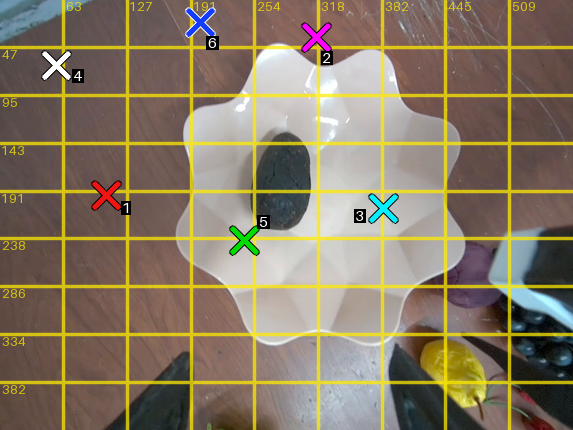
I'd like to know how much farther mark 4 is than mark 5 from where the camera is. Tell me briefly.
Around 1.6 in deeper.
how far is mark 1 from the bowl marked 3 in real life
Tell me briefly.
I'd say 11.4 in.
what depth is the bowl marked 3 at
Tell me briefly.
The depth is 9.2 in.
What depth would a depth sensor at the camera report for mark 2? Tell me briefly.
Maybe 11.4 in.
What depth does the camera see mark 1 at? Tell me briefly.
That's 10.5 in.
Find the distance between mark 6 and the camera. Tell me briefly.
About 11.5 in from the camera.
